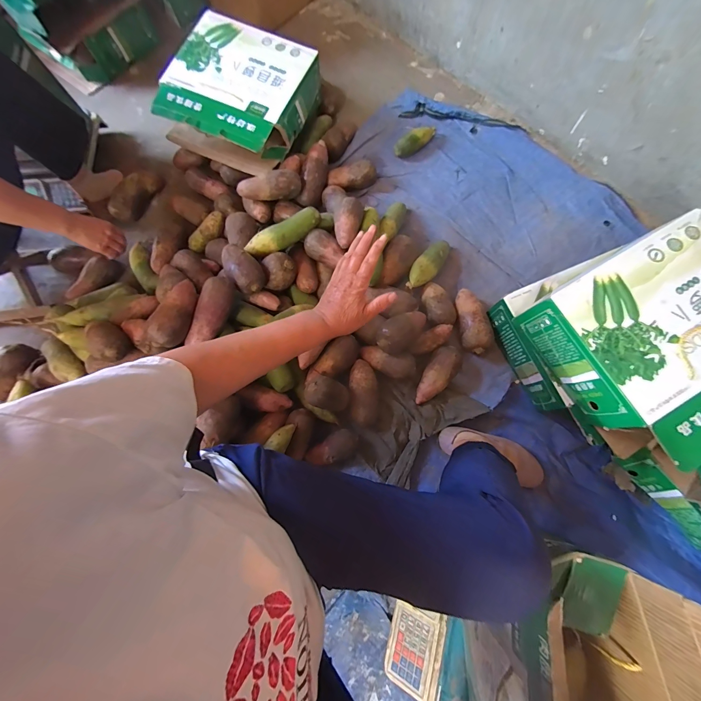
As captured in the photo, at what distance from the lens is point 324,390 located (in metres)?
0.688

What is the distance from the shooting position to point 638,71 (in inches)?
28.00

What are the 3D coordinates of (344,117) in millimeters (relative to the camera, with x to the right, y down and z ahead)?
(-19, -755, 1027)

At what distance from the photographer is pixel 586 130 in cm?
85.6

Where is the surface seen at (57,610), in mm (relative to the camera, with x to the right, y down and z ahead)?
(-112, 100, 122)

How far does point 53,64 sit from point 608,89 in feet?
5.629

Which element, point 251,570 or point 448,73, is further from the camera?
point 448,73

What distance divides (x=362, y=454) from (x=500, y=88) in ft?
3.688

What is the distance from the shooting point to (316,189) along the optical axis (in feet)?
2.954

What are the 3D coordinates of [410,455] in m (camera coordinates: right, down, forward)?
(0.140, 0.245, 0.743)

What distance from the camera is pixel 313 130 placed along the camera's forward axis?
956 millimetres

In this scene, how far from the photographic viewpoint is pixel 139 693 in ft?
0.469

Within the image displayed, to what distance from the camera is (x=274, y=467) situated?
16.51 inches

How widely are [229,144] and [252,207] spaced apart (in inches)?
7.99

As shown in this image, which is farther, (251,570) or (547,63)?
(547,63)

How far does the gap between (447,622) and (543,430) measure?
0.456 m

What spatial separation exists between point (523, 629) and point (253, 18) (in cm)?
169.3

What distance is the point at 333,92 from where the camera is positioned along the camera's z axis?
38.97 inches

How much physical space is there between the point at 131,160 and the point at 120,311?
27.08 inches

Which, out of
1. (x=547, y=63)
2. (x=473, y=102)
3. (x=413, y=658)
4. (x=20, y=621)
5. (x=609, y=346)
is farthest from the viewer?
(x=473, y=102)

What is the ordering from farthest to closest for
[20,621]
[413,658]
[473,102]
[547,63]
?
[473,102]
[547,63]
[413,658]
[20,621]

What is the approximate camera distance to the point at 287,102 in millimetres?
820
